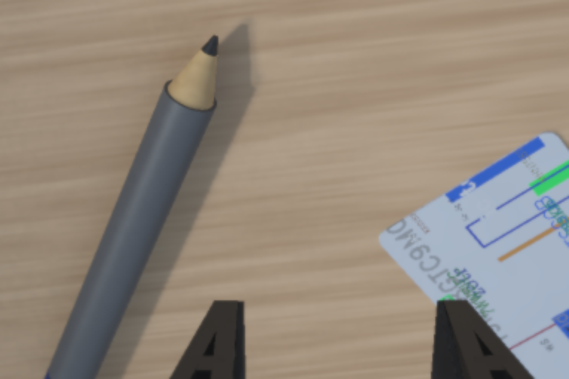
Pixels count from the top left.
Would the tool's pointing direction hit within 5cm of the card at (547, 271)? True or false?
false

Would the tool's pointing direction hit within 2.8cm of the marker at (131, 234)? True or false?
false

With 4.2cm more along my pointing direction, would I still be short of the marker at (131, 234)? True or false?
true

